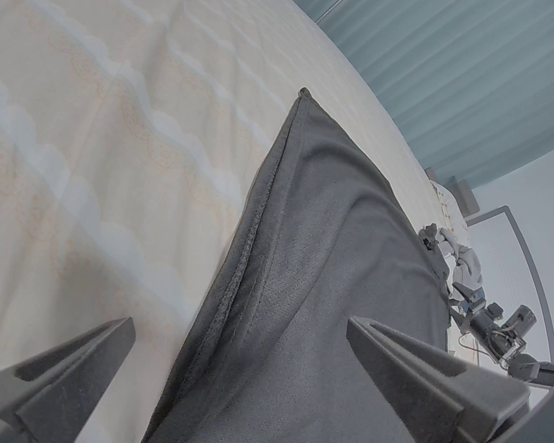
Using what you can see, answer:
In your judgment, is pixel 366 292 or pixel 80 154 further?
pixel 366 292

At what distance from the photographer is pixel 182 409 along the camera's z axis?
0.268 ft

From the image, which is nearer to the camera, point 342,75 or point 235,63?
point 235,63

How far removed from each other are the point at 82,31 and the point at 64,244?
15.5 centimetres

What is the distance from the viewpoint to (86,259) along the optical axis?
76mm

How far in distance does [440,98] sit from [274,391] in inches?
72.19

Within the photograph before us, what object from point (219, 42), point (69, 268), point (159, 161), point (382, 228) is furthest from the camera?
point (382, 228)

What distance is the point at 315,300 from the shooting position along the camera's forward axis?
16.9 centimetres

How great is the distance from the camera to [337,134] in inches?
12.83

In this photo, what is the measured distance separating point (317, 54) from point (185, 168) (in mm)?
600

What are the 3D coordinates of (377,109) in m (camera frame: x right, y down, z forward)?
(0.398, -0.423, 0.814)

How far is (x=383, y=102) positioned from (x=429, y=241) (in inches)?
49.73

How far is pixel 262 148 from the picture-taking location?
0.193 metres

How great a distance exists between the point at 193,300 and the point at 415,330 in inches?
13.55

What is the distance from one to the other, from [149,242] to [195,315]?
0.043 meters

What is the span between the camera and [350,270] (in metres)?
0.218

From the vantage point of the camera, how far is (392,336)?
0.254 ft

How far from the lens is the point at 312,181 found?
221mm

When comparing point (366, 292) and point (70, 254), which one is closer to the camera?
point (70, 254)

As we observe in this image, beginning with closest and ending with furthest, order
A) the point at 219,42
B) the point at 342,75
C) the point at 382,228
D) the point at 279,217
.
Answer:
1. the point at 279,217
2. the point at 219,42
3. the point at 382,228
4. the point at 342,75

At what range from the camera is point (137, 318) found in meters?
0.085

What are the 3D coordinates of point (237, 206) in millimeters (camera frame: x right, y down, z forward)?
(-26, -10, 150)

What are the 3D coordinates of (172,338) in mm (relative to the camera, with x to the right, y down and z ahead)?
(-47, 55, 93)
